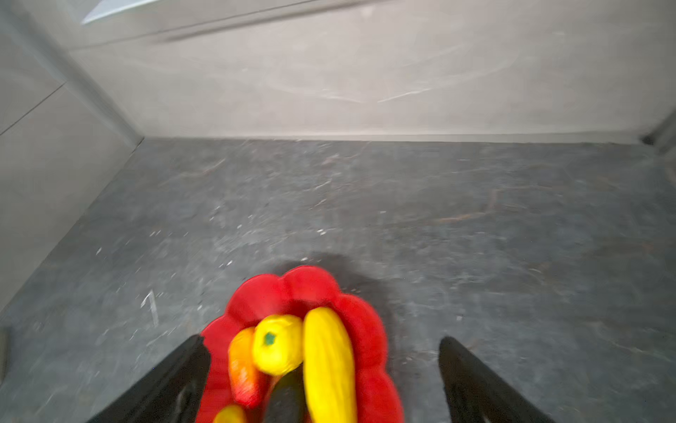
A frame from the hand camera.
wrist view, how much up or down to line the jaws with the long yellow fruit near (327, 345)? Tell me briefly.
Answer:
Nudge it 16.2 centimeters down.
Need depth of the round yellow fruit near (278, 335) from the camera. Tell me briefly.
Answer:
Maybe 27.6 centimeters.
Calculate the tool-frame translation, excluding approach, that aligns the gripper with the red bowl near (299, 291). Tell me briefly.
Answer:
Go 3.9 centimeters left and 15.8 centimeters down.
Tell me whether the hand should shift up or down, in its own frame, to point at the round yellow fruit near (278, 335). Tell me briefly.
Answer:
Go down.
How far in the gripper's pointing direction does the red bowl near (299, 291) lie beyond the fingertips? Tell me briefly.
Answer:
About 18.7 centimeters, forward only.
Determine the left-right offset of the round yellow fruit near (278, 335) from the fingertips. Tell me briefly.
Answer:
Roughly 5.7 centimeters left for the round yellow fruit near (278, 335).
